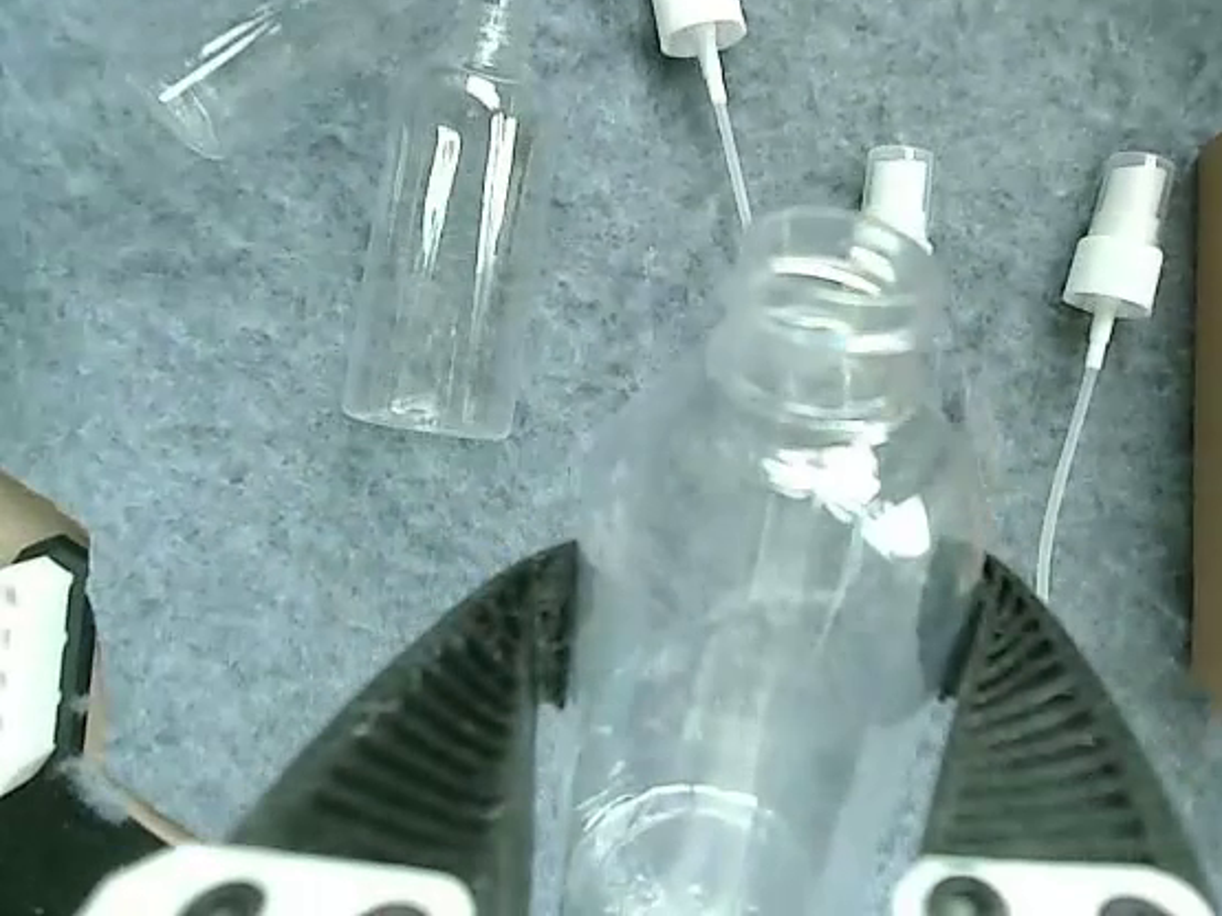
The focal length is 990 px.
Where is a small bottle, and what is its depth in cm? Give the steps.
Position in the image: (456, 232)
Edges: (383, 197), (540, 221)
Size in pixels = sqrt((540 - 383)^2 + (221 - 197)^2) = 159 px
Real size ≈ 4.3 cm
Distance = focal length * real size / size in pixels = 990 * 4.3 / 159 = 26.8 cm
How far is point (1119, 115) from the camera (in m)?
0.277
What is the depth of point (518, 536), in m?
0.270
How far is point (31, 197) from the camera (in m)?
0.267
